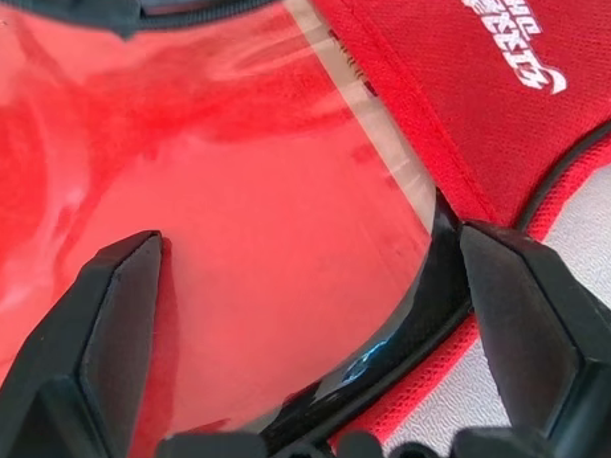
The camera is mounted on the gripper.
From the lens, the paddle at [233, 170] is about 5.5 in away.
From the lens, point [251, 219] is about 5.3 in away.
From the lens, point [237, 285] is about 5.1 in away.
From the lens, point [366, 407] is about 4.5 in away.
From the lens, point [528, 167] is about 5.4 in away.
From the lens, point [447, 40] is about 6.1 in away.
